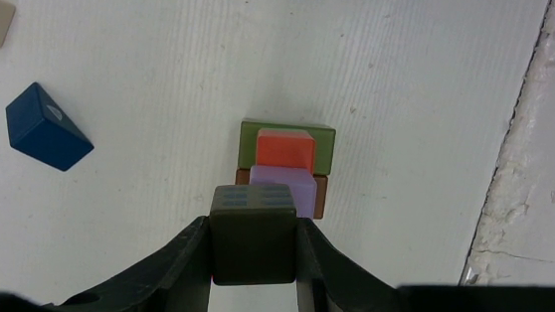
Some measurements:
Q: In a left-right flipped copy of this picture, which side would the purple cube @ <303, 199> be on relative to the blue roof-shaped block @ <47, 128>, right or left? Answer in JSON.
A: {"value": "left"}
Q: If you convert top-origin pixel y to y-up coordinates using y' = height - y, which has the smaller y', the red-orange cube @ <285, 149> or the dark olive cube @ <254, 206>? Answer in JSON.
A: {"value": "the dark olive cube"}
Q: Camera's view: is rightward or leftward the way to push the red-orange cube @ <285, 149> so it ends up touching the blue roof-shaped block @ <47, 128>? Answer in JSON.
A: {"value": "leftward"}
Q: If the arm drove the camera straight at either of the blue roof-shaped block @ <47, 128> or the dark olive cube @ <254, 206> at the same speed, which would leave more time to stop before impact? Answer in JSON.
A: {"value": "the blue roof-shaped block"}
